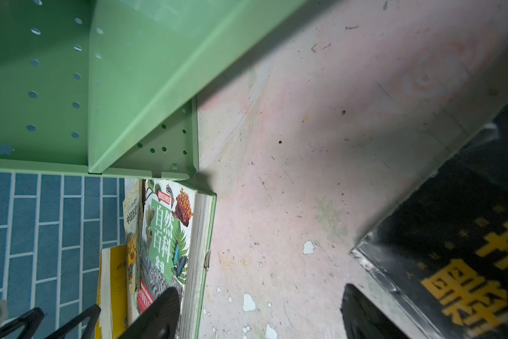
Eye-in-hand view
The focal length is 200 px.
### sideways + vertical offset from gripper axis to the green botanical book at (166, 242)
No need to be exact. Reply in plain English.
Aligning the claw with the green botanical book at (166, 242) in gripper coordinates takes 13 centimetres left and 11 centimetres down.

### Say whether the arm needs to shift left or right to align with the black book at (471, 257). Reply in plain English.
Hmm, right.

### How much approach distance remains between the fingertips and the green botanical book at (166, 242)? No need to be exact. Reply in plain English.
The green botanical book at (166, 242) is 16 centimetres ahead.

